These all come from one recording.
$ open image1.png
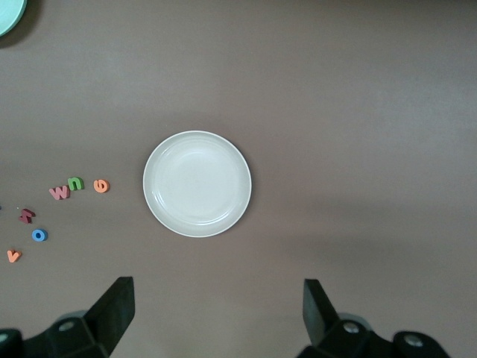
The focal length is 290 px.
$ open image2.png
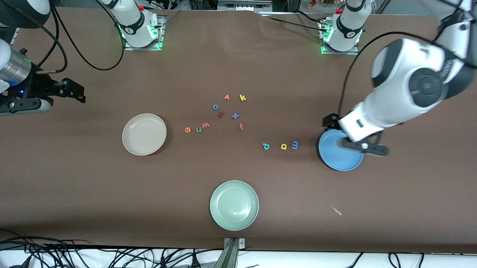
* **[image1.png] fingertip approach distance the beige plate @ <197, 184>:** 0.388 m
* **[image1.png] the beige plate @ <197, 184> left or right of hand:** left
